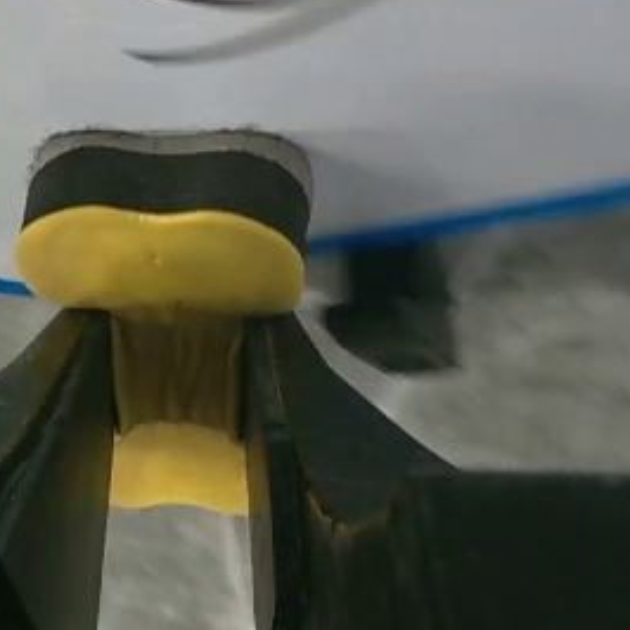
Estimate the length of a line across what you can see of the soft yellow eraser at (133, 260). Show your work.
True size: about 3.6 cm
Edges: (17, 257), (301, 265)
Apparent size = sqrt((301 - 17)^2 + (265 - 257)^2) = 284 px
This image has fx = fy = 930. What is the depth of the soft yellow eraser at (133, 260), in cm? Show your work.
Distance = focal length * true size / apparent size = 930 * 3.6 / 284 = 11.8 cm
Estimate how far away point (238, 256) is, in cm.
11.5
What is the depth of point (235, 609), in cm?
24.6
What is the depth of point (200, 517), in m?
0.237
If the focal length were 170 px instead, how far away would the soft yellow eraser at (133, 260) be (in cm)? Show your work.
Distance = focal length * true size / apparent size = 170 * 3.6 / 284 = 2.2 cm
